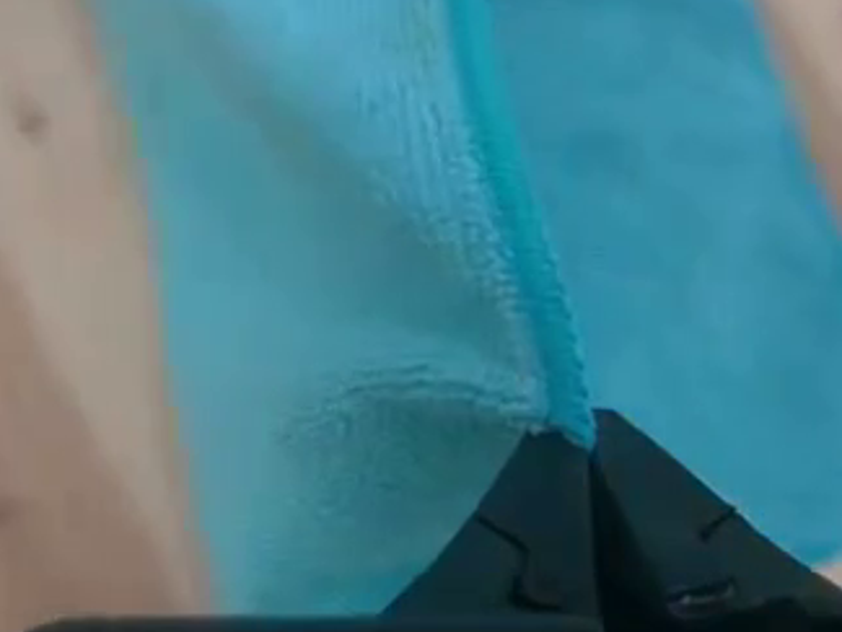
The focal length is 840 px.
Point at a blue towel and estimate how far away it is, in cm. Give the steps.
Pixel: (597, 224)
Edge pixels: (155, 257), (790, 114)
Span in the image = √((790 - 155)² + (257 - 114)²) = 651 px
Physical span ≈ 17.1 cm
Depth = focal length × physical span / span in the image = 840 × 17.1 / 651 = 22.1 cm
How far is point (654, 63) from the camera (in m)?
0.23
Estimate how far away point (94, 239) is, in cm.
20.0
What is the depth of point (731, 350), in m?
0.21
